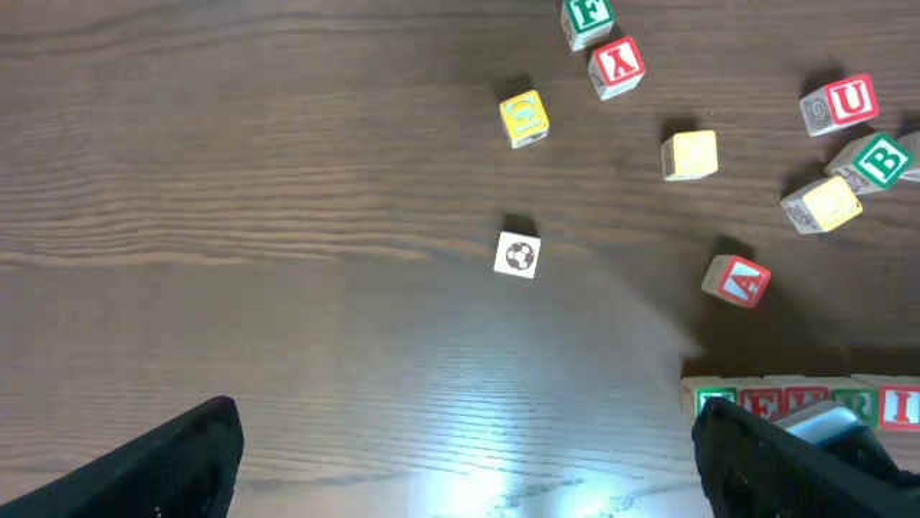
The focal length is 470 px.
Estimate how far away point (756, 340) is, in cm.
36.1
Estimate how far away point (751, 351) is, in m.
0.361
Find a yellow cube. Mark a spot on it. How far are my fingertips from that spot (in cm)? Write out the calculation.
Where the fingertips would meet: at (458, 425), depth: about 9.5 cm
Yellow cube: at (525, 120), depth: about 35.1 cm
Ahead = object depth - fingertip depth = 35.1 - 9.5 = 25.6 cm
Right of the fingertips: about 4.7 cm
Down from the fingertips: about -13.9 cm
Distance = sqrt(ahead^2 + right^2 + down^2) = sqrt(25.6^2 + 4.7^2 + (-13.9)^2) = 29.5 cm
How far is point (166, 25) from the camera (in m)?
0.420
